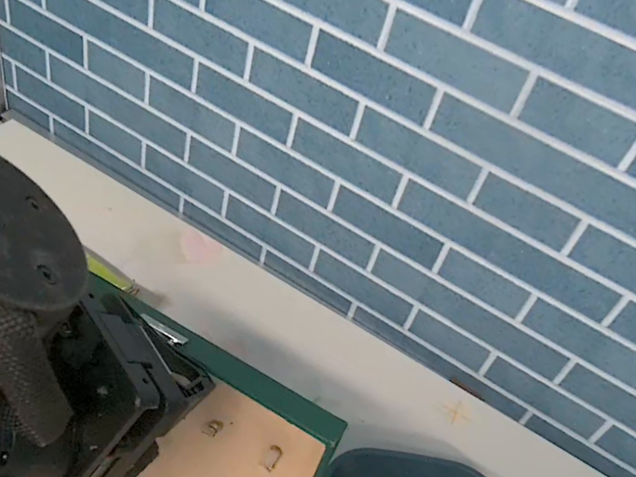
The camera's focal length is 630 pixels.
distance from point (299, 106) to point (50, 90) (centimetres) = 36.1
more distant: point (632, 15) or point (478, 460) = point (478, 460)
point (221, 152)-point (526, 146) closer to camera = point (526, 146)
point-to-point distance point (478, 460)–point (221, 152) (centimetres) = 41.4
point (270, 234) depth estimate (centimetres) = 74.4
